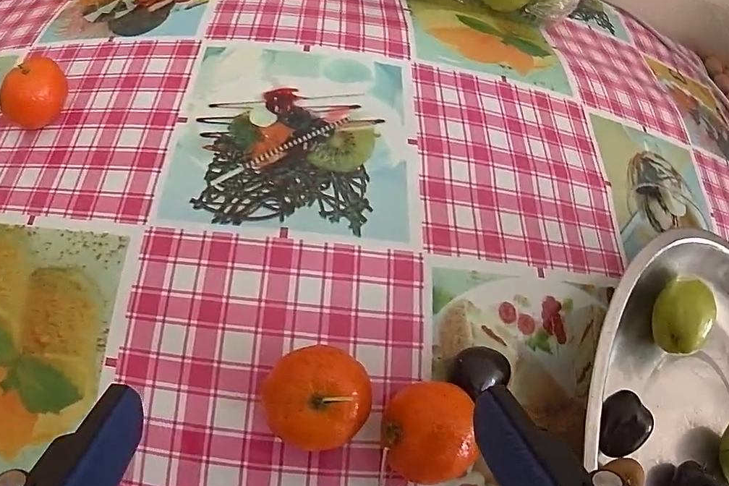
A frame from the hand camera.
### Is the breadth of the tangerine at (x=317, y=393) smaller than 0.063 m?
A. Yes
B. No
A

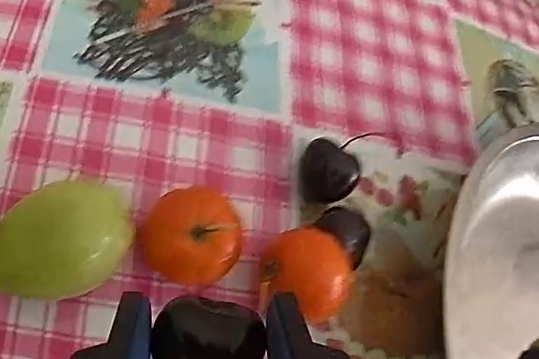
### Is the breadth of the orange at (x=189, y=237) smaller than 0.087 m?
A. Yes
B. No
A

